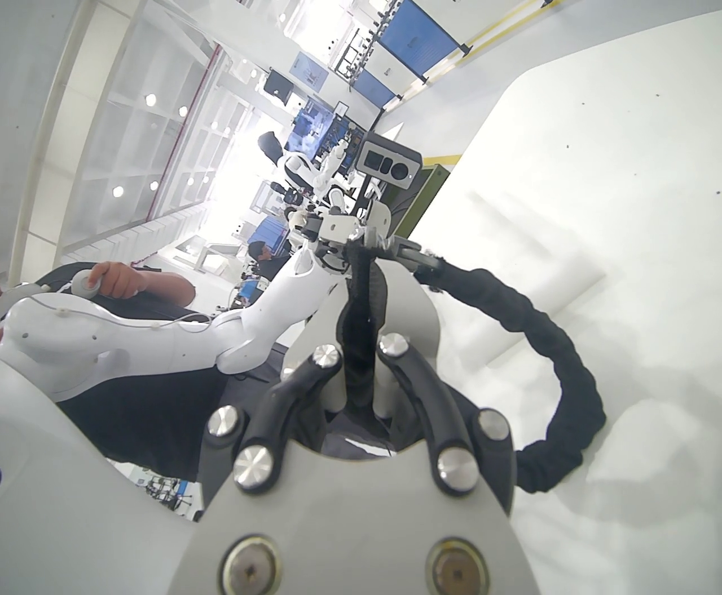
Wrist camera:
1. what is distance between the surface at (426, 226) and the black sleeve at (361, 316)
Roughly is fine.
approx. 50 centimeters
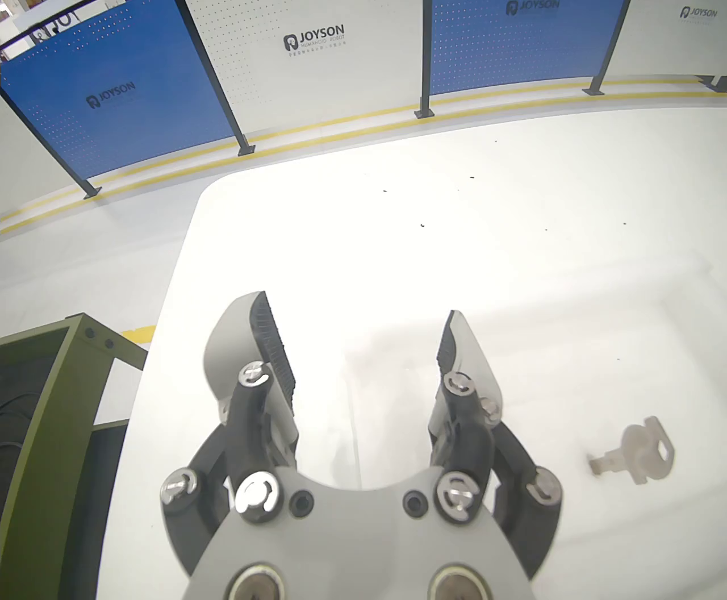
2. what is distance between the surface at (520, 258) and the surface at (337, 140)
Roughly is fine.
approx. 227 centimeters
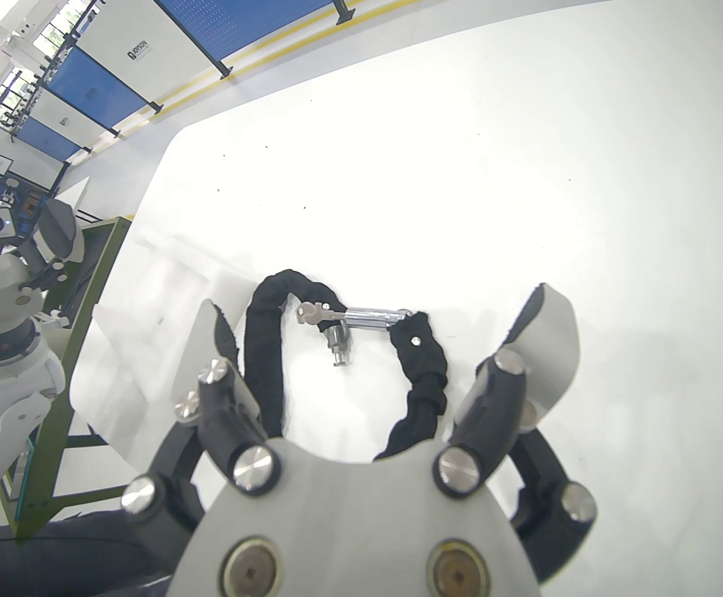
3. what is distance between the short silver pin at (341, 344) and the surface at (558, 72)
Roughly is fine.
approx. 33 centimeters
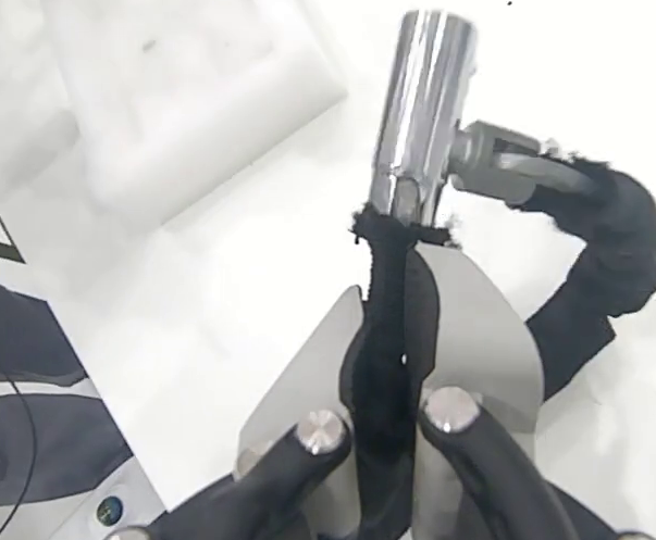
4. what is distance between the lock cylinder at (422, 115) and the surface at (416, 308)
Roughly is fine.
approx. 5 centimeters
